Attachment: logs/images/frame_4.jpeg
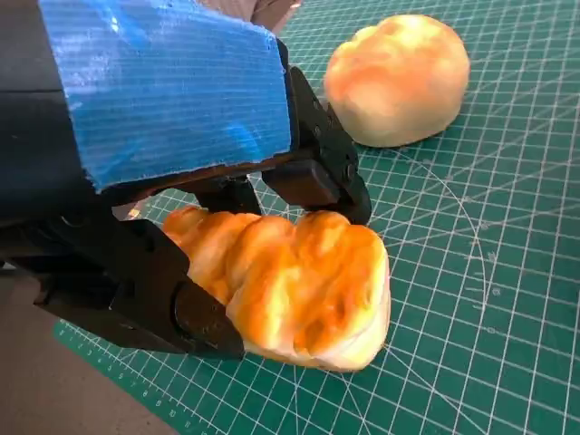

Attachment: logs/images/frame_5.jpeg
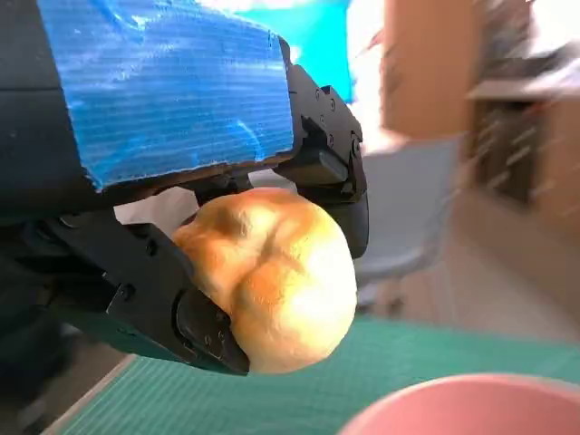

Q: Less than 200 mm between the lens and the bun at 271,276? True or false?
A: True.
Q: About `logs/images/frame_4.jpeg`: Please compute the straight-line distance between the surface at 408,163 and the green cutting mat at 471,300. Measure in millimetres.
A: About 79 mm.
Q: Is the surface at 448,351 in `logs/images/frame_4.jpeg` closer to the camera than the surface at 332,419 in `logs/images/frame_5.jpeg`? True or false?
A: True.
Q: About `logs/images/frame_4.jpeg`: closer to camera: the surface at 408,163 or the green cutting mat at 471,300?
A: The green cutting mat at 471,300.
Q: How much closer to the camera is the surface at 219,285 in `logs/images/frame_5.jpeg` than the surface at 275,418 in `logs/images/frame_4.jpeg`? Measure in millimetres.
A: 34 mm.
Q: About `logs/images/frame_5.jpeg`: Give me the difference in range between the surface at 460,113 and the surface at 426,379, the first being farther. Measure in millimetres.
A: About 2701 mm.
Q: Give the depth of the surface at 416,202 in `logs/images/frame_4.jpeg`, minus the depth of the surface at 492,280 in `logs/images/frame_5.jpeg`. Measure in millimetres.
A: -1511 mm.
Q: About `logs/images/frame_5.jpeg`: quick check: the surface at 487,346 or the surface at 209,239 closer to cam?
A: The surface at 209,239.
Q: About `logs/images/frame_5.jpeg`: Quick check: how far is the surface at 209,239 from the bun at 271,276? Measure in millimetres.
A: About 24 mm.
